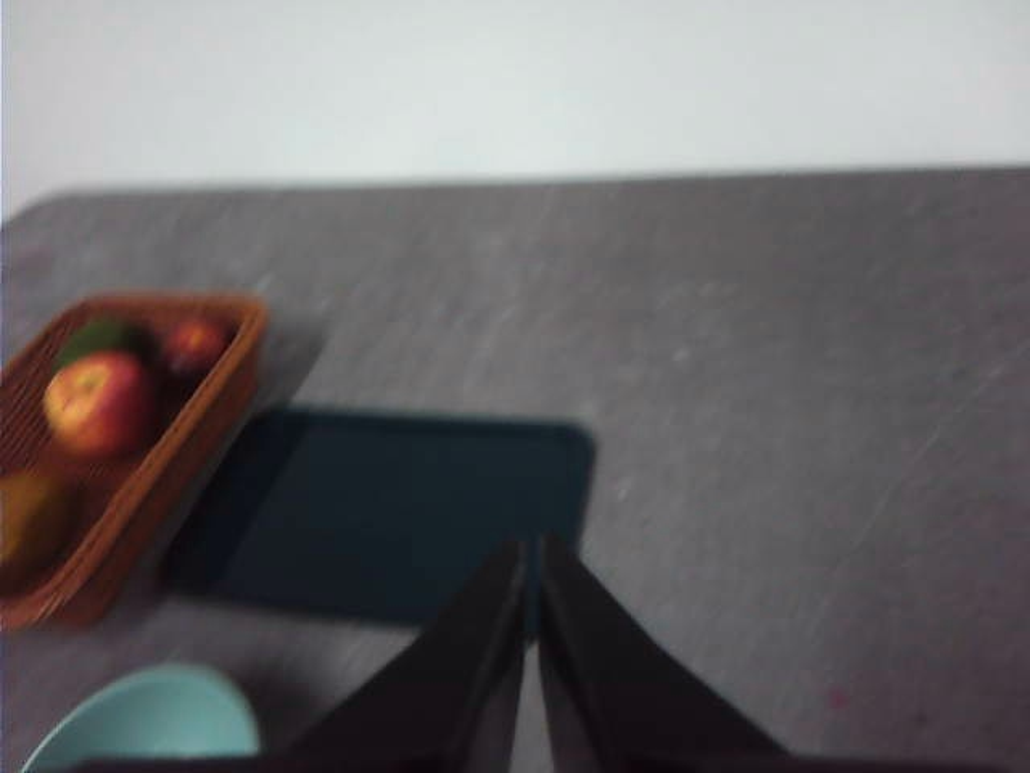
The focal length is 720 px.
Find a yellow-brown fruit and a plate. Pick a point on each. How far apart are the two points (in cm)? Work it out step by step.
Yellow-brown fruit: at (28, 512), depth ≈ 46.3 cm
Plate: at (396, 508), depth ≈ 48.2 cm
Difference in the image plane ≈ 23.1 cm
Depth difference = 48.2 − 46.3 = 1.9 cm
Total distance = √(difference in the image plane² + depth difference²) = √(23.1² + 1.9²) = 23.2 cm
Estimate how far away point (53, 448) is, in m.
0.57
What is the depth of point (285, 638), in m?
0.43
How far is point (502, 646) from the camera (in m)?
0.09
